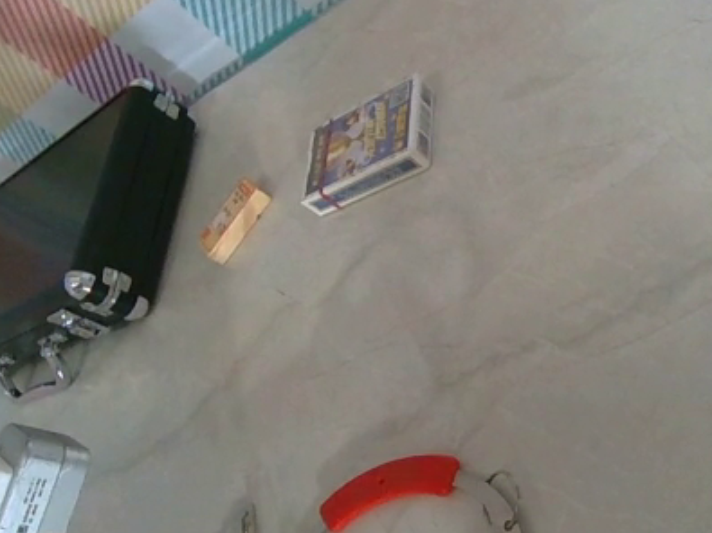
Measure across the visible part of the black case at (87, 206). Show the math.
True size ≈ 29.9 cm
Opposite edges: (11, 395), (138, 81)
Size in the image = √((138 - 11)² + (395 - 81)²) = 339 px
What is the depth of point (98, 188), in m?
0.535
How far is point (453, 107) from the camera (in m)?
0.412
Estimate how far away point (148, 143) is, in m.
0.575
